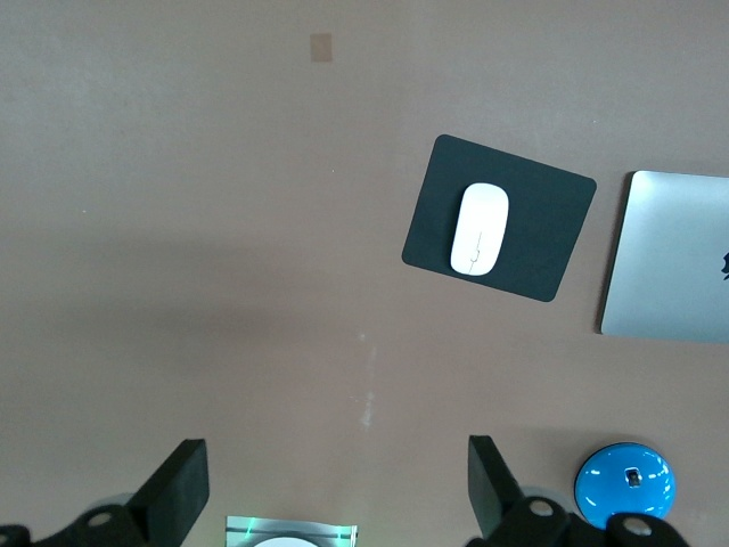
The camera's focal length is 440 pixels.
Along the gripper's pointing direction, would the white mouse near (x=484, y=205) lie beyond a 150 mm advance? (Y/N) Y.
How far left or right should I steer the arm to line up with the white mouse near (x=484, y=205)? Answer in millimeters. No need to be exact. 147 mm right.
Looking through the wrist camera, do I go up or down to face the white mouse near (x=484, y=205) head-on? Up.
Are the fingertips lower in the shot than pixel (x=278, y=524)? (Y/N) N.
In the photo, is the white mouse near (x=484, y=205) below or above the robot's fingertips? Above.
